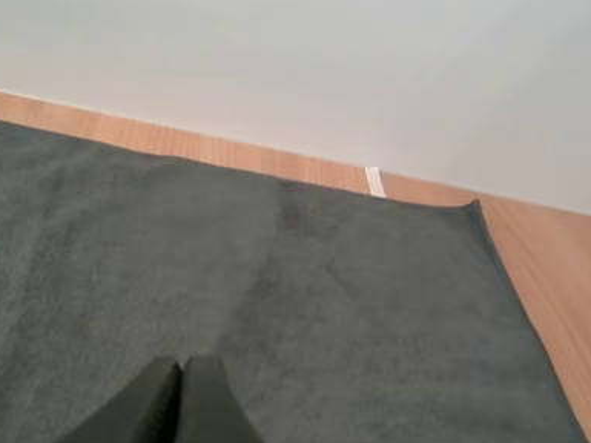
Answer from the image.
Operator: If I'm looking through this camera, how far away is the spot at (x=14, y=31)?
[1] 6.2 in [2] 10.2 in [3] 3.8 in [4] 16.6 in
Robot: 4
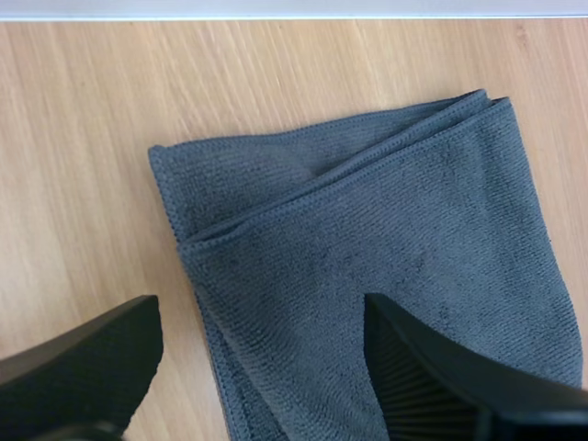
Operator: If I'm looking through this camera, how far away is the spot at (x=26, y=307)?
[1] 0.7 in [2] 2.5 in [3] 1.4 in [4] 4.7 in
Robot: 4
